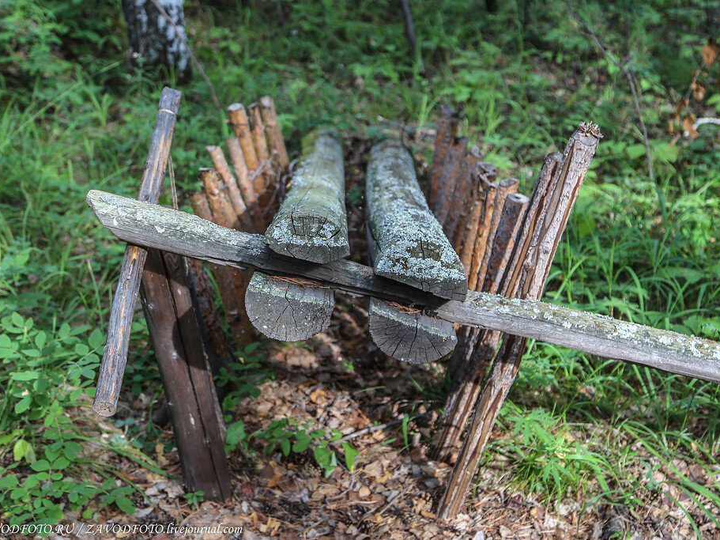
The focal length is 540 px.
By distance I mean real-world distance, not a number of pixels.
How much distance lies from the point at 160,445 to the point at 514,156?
141 inches

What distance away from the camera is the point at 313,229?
78.3 inches

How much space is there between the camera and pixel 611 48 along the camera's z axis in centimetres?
582

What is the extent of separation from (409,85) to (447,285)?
4.38 m

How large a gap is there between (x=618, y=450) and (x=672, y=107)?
12.8 ft

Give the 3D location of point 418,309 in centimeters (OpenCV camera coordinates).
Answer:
(22, 15, 204)

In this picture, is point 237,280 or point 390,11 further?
point 390,11

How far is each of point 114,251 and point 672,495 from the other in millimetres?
3642

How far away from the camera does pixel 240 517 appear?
8.66 feet

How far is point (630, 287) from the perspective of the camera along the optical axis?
3228 millimetres

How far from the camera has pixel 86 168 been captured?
4510mm

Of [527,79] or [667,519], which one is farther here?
[527,79]

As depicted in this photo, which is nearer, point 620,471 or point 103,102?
point 620,471

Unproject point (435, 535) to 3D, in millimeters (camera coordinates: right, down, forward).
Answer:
(353, 1244, 2513)

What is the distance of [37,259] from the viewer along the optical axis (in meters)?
3.75

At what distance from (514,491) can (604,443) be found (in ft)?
1.84

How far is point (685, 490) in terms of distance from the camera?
7.96 feet

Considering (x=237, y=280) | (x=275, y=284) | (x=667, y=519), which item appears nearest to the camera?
(x=275, y=284)

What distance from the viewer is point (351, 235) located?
3864mm

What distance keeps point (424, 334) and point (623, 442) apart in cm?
157

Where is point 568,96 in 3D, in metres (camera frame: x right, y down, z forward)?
(2.13, -1.76, 5.42)

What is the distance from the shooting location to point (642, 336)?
1983 millimetres

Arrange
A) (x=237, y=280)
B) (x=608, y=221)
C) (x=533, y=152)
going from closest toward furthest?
(x=237, y=280)
(x=608, y=221)
(x=533, y=152)
